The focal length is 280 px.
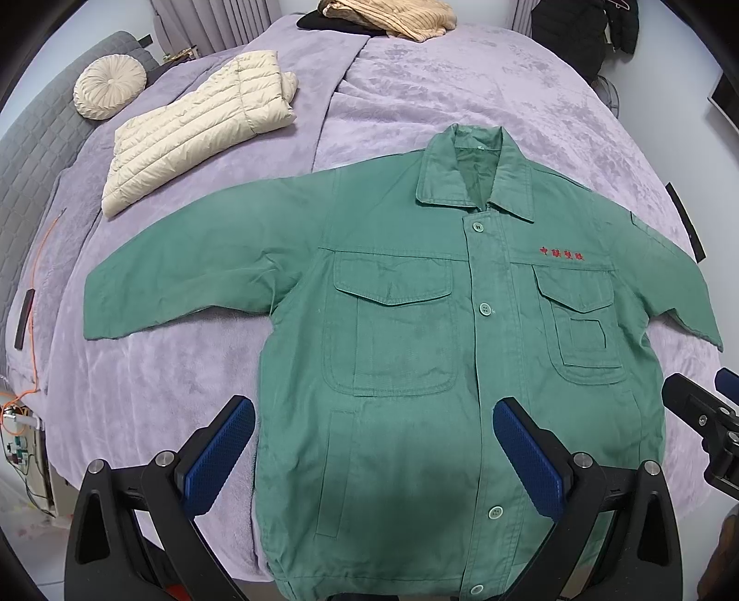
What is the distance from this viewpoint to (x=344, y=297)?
31.3cm

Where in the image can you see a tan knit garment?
[388, 14]

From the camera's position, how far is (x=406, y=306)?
0.306 meters

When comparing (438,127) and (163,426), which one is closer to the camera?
(163,426)

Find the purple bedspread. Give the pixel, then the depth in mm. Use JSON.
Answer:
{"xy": [462, 83], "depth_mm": 475}

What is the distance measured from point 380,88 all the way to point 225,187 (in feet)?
1.342

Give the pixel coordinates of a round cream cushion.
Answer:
(108, 93)

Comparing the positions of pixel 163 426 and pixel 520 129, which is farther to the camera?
pixel 520 129

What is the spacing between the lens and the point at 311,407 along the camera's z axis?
0.266 meters

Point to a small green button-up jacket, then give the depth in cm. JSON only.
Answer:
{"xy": [415, 333], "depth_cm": 29.4}

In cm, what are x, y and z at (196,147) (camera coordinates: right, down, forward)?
(-28.6, -27.6, 35.0)

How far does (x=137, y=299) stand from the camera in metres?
0.319

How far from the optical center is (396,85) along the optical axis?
0.482 meters

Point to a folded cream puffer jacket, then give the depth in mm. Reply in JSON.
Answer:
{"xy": [194, 129], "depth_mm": 335}

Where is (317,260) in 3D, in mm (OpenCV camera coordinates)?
(-60, -62, 329)

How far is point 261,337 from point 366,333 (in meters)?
0.117

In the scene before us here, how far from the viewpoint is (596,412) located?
0.753ft

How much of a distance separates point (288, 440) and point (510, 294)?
29.0cm

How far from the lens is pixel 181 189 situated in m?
0.381

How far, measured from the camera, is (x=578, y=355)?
269mm

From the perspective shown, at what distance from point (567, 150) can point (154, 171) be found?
762 mm
